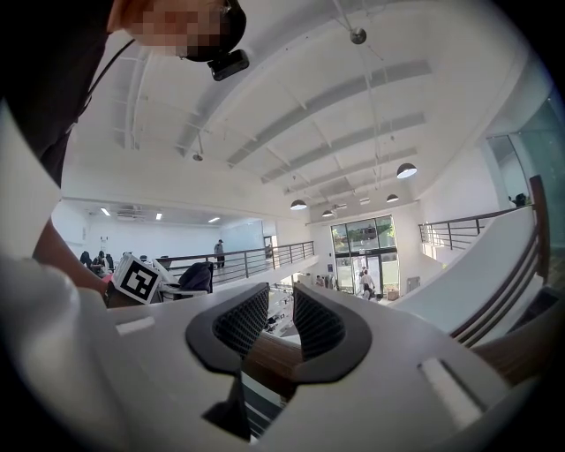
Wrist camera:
Relative to the camera, the point at column 216, row 142 sits at a depth of 9 ft.
Measured from the camera, the point at column 194, row 169 is 10 ft away.
As far as I can tell, the point at column 308, row 162 is 12 ft from the camera.
From where the picture was taken, the point at column 280, row 215 is about 18 ft away.
Between the point at column 310, row 142 and the point at column 314, row 181, the nearer to the camera turns out to be the point at column 310, row 142.
Measured point to point, the point at column 278, row 192 and the point at column 280, row 215 are 3 ft apart.
The actual distance between the point at column 314, row 181 and the point at column 310, row 142 is close to 6 ft.
The actual distance between the point at column 194, row 169 and the point at column 216, row 142 is close to 3 ft.
